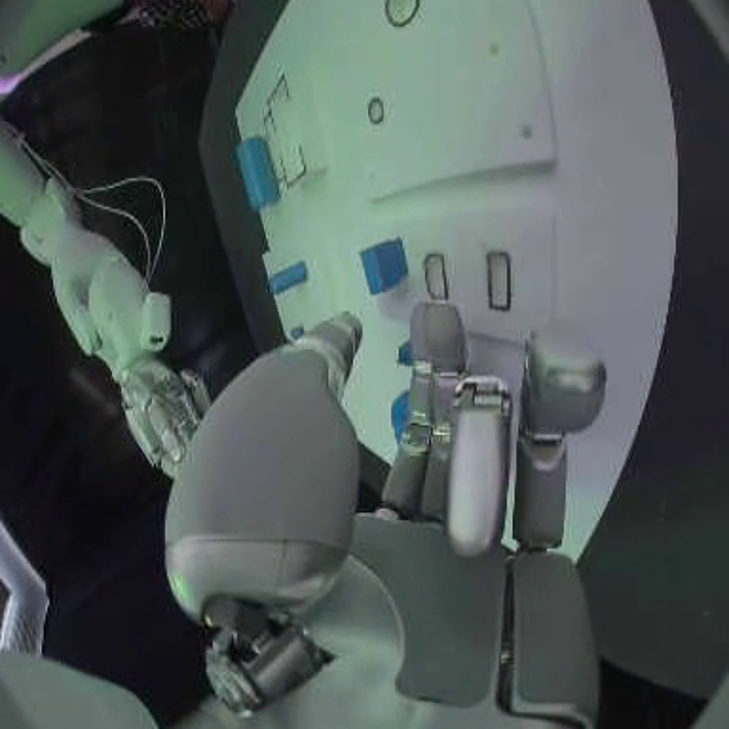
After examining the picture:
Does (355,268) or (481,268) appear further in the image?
(355,268)

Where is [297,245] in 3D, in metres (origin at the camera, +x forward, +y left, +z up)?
(0.256, 0.071, 0.100)

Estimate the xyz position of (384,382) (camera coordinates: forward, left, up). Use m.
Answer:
(0.238, -0.018, -0.013)

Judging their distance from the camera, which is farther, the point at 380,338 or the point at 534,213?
the point at 380,338

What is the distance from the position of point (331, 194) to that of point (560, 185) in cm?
15.9

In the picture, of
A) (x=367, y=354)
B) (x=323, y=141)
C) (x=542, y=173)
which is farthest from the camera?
(x=367, y=354)

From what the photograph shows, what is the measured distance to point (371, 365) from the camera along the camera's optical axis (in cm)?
24.3

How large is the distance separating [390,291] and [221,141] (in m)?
0.409

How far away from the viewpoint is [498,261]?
0.353ft

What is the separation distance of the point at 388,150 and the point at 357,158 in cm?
2.9

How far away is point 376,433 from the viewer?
0.295m

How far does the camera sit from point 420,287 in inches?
5.98

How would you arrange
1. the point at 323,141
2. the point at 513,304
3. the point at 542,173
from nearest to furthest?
the point at 542,173
the point at 513,304
the point at 323,141

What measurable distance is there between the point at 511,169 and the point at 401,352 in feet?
0.368

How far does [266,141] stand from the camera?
21.8 centimetres

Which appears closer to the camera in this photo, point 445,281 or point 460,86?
point 460,86

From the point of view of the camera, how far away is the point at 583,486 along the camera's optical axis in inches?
4.50

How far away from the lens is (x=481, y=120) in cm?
8.5

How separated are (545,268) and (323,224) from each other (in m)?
0.174

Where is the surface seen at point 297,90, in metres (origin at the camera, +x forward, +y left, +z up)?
(0.146, 0.050, 0.162)

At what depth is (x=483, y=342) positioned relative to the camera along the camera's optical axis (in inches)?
5.46

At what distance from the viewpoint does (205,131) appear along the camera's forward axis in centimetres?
38.4

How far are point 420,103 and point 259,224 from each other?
0.300m
